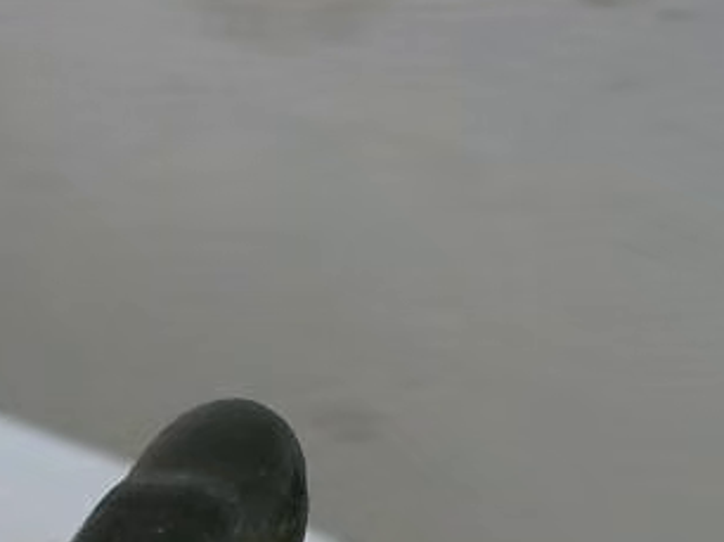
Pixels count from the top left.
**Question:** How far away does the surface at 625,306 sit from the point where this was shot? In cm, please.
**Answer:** About 32.8 centimeters

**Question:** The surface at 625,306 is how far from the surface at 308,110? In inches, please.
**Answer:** About 5.2 inches

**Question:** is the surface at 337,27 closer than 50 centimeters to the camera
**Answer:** Yes

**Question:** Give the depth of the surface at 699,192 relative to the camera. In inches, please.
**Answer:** About 12.0 inches

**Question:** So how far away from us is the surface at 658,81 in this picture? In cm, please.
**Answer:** About 30.0 centimeters

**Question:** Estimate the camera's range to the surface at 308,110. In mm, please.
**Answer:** About 352 millimeters

